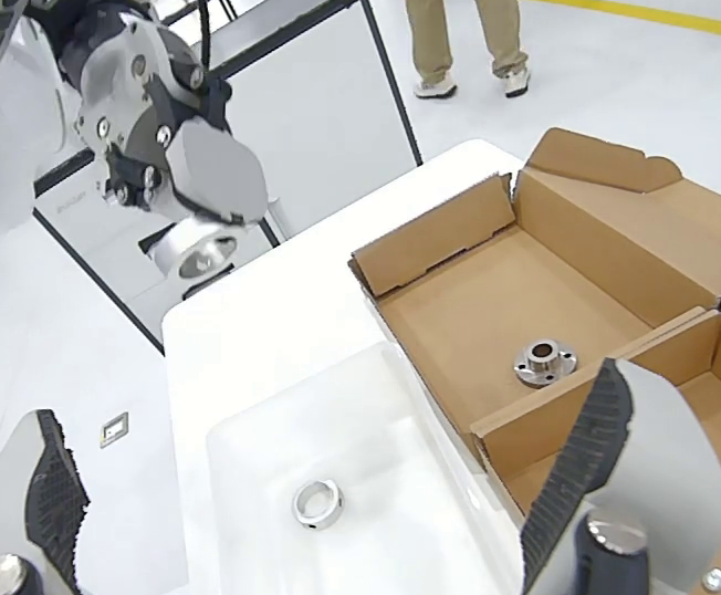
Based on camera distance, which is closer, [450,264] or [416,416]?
[416,416]

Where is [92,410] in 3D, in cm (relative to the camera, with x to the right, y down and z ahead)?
(-100.9, 41.6, 190.0)

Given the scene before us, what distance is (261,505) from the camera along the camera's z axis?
509 millimetres

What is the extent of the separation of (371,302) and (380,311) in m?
0.02

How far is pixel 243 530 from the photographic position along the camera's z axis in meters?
0.48

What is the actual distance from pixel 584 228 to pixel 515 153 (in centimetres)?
166.6

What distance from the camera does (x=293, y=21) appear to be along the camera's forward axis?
3.321 feet

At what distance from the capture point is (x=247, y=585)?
0.44m

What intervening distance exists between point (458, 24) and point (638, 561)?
11.915ft

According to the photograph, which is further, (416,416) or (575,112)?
(575,112)

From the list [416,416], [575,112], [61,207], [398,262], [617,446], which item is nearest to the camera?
[617,446]

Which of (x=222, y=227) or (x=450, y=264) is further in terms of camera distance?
(x=450, y=264)

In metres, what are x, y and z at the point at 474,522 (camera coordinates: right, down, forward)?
(0.090, 0.183, 0.417)

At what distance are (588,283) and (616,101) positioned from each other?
186.1 cm

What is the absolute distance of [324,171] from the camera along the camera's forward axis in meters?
1.16

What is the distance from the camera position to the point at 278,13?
1.10 metres

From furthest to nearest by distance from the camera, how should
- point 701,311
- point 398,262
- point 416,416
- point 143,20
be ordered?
point 398,262 → point 416,416 → point 701,311 → point 143,20

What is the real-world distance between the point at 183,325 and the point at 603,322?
60.0 cm

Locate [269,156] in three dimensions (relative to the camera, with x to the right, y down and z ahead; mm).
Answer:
(-192, -276, 1106)

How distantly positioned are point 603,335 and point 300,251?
0.48 metres

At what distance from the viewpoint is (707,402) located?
0.43 metres

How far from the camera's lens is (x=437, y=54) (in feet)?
8.13

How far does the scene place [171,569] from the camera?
49.13 inches
